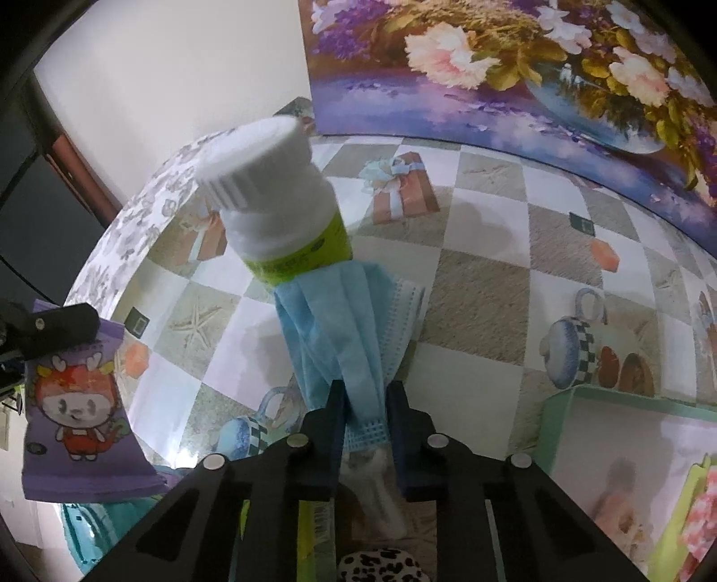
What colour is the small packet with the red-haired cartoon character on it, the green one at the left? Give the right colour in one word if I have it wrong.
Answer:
Purple
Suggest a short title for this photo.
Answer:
Gripper over a cluttered table
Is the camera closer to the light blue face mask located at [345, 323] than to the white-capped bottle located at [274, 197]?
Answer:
no
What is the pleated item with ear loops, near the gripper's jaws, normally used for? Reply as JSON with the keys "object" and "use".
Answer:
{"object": "face mask", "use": "covering the nose and mouth"}
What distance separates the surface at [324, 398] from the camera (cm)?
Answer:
12.2
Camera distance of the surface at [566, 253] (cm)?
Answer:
15.3
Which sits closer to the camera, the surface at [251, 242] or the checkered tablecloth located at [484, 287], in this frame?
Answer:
surface at [251, 242]
